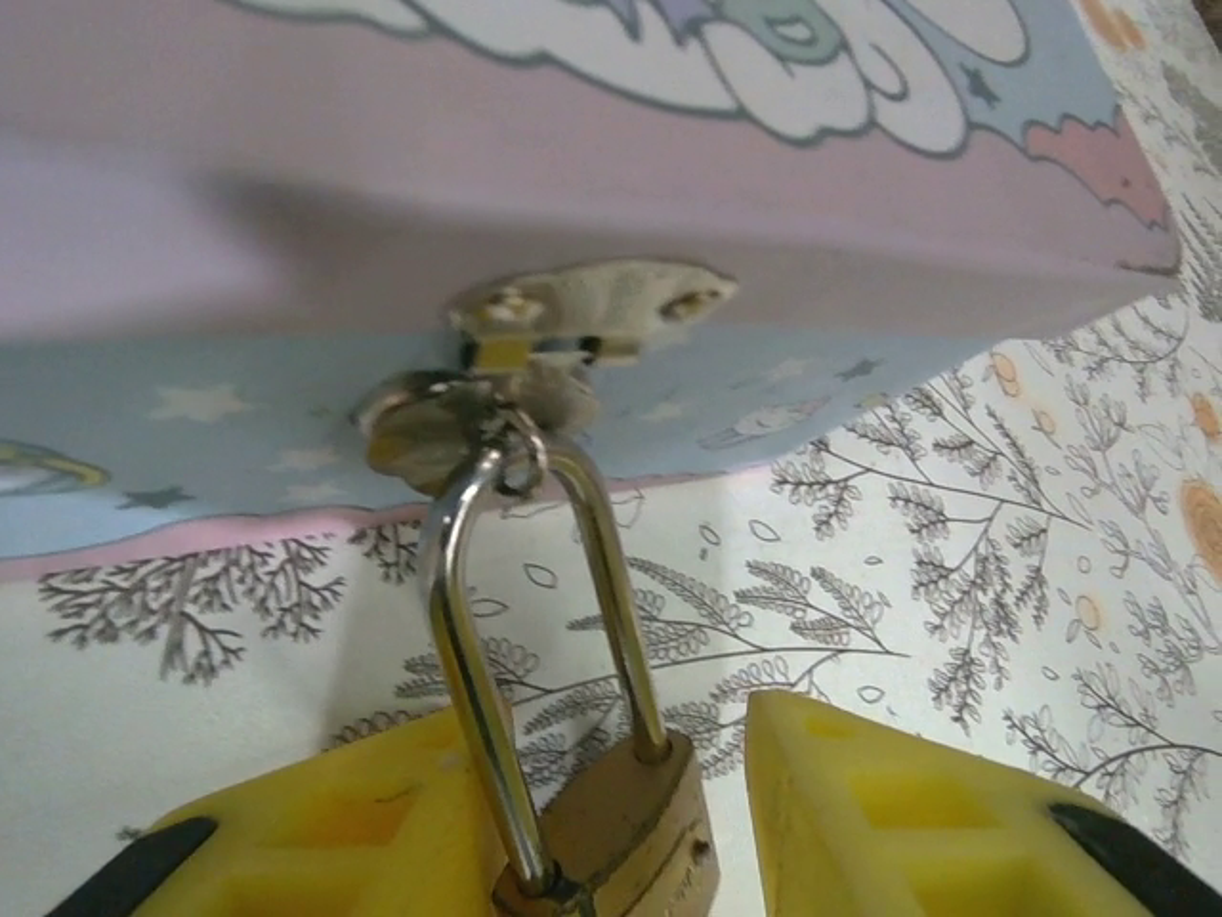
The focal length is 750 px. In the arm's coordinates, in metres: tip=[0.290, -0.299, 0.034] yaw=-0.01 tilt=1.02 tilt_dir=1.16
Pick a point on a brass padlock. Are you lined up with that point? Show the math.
Brass padlock: pixel (615, 826)
Spot straight below the gripper: (630, 732)
Offset right in the picture ≈ -0.002 m
Offset up in the picture ≈ -0.011 m
Picture right, in the arm's axes = (cos(yaw), sin(yaw)) = (cos(-0.01), sin(-0.01)) = (1.000, -0.010)
Picture up, in the arm's axes = (-sin(yaw), cos(yaw)) = (0.010, 1.000)
Move = offset right · picture right + offset up · picture up = -0.002 · (1.000, -0.010) + (-0.011) · (0.010, 1.000) = (-0.002, -0.011) m
New position = tip + move = (0.290, -0.299) + (-0.002, -0.011) = (0.288, -0.310) m
Length of the move = √((-0.002)² + (-0.011)²) = 0.011 m
Lined up (within 0.02 m)? 0.011 < 0.02, so yes
